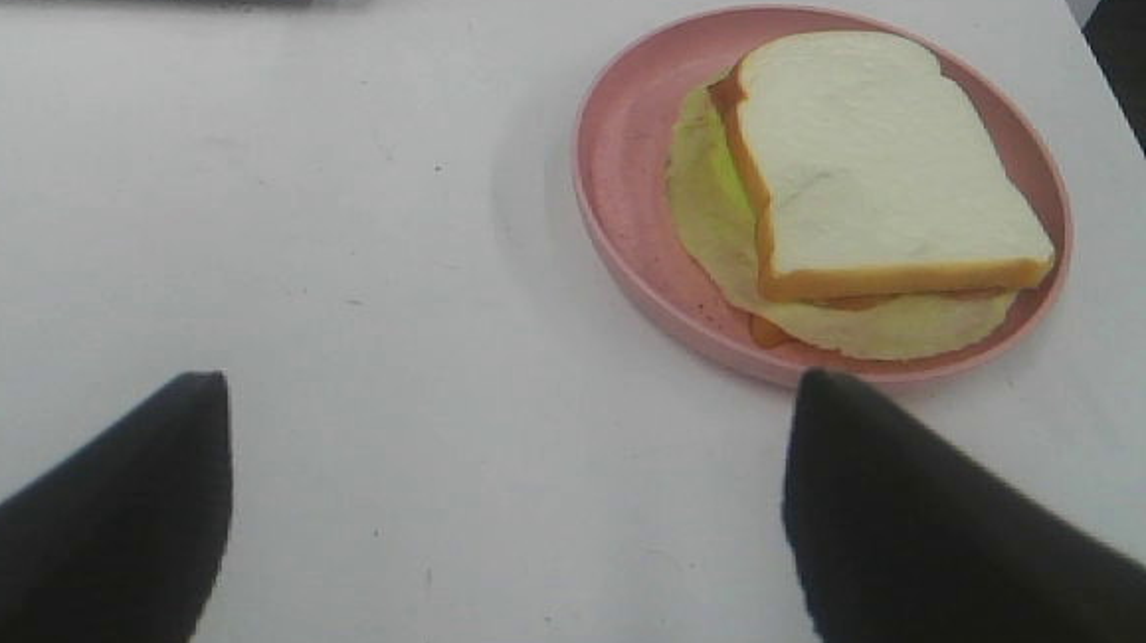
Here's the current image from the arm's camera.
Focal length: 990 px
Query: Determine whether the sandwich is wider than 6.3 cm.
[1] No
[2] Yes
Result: [2]
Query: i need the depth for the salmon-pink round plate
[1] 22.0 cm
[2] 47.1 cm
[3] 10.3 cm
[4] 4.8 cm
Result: [2]
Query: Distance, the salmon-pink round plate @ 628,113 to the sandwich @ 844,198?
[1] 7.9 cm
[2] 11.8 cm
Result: [2]
